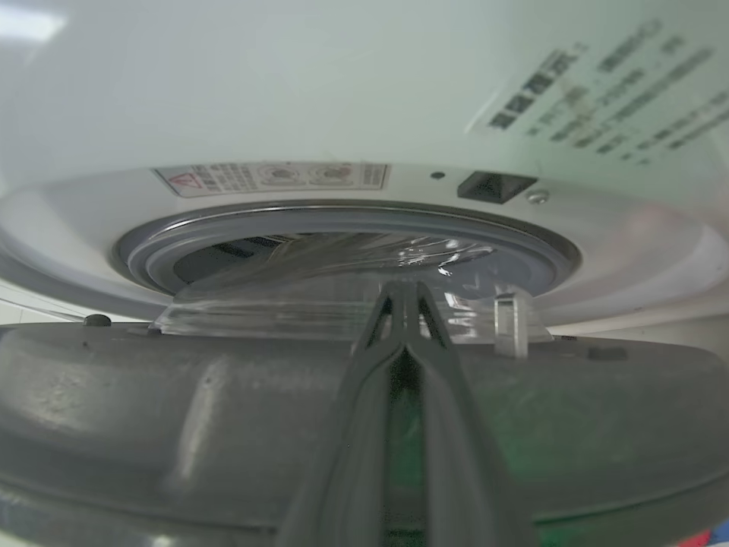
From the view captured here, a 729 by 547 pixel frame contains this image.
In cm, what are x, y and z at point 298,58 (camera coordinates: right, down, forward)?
(-1.2, -3.7, 6.6)

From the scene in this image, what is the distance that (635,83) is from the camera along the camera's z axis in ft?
0.21

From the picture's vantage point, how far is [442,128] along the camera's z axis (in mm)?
81

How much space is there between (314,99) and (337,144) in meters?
0.01

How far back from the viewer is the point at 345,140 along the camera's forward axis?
0.283 ft

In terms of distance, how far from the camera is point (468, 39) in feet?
0.20

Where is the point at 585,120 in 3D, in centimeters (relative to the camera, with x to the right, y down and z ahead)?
(4.8, -3.4, 7.7)

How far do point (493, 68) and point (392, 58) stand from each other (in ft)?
0.06

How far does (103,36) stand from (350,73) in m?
0.04

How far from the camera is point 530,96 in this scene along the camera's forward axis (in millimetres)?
71

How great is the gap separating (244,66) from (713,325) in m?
0.58

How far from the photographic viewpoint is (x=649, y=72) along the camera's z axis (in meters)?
0.06

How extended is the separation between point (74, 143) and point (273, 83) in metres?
0.06

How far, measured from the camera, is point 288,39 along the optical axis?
62 mm

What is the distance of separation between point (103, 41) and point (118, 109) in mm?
19

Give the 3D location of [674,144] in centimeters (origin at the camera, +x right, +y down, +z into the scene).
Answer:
(7.3, -3.0, 8.0)

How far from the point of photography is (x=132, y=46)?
0.210 feet

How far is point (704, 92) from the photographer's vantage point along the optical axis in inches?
2.51
